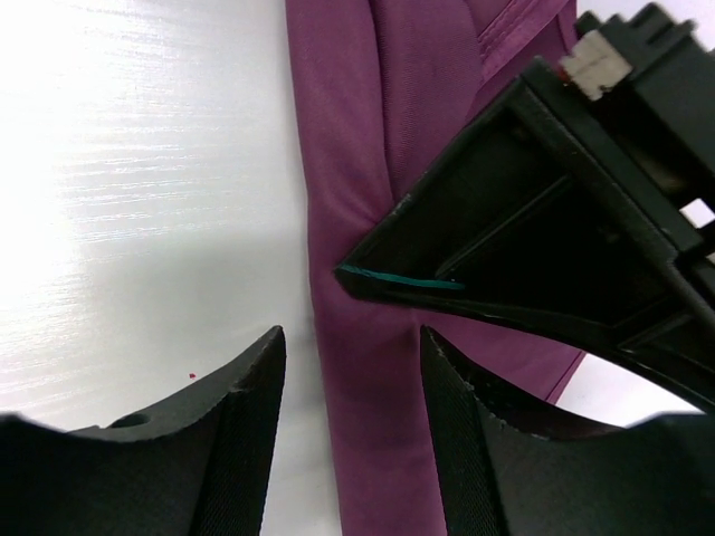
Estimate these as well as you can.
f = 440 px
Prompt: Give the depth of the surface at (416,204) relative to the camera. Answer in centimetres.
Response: 11.7

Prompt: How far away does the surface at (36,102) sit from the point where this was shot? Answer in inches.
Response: 4.4

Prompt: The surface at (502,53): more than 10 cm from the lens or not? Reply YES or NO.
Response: YES

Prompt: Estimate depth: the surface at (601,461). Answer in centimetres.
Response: 4.4

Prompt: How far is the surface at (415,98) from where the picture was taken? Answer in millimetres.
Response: 152

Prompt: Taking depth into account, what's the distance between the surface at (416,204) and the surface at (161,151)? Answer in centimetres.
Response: 7.7

